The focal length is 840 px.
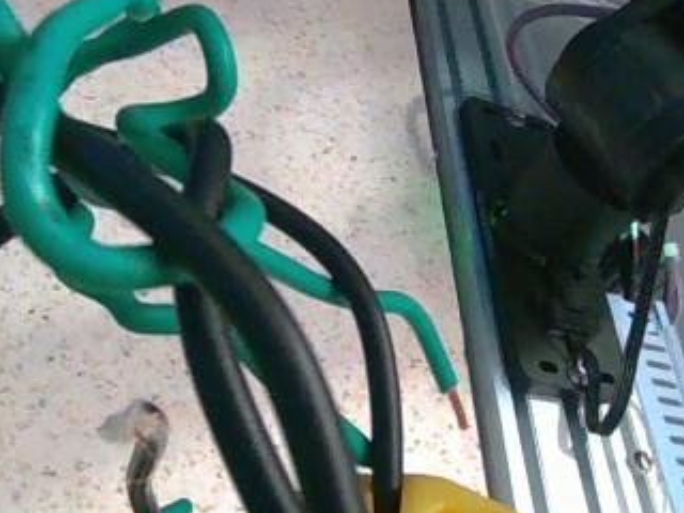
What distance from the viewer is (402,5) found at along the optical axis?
558mm

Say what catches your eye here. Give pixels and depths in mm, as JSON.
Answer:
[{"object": "green knot", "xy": [28, 148], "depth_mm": 64}]

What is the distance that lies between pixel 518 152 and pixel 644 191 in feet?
0.452

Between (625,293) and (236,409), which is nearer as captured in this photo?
(236,409)

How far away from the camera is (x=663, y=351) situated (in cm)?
45.6

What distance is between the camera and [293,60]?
0.473 metres

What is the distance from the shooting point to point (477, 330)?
0.406 m

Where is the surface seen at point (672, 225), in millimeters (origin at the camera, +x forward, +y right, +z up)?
(536, 217, 20)

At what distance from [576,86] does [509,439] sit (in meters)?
0.162

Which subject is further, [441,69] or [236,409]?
[441,69]

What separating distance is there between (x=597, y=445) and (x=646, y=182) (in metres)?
0.128

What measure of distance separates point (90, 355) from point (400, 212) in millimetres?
182

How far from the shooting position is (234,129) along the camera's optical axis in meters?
0.421

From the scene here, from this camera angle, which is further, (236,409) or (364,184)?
(364,184)

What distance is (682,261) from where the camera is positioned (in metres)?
0.516

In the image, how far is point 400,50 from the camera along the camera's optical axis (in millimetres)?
525

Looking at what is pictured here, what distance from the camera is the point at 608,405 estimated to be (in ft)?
1.321

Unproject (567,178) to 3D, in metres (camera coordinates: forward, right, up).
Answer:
(0.400, 0.110, 0.038)
